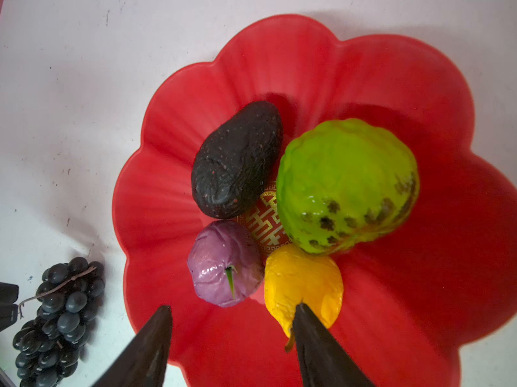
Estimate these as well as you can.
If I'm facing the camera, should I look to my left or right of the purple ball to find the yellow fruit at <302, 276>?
Left.
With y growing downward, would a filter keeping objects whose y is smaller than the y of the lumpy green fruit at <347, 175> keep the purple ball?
No.
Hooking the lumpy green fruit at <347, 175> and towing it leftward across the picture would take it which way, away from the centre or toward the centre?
Toward the centre.
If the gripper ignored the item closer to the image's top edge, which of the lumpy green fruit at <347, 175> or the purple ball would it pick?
The purple ball.
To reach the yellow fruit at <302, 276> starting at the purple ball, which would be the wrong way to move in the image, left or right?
Left.
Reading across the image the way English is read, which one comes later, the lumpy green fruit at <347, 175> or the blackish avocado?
The lumpy green fruit.
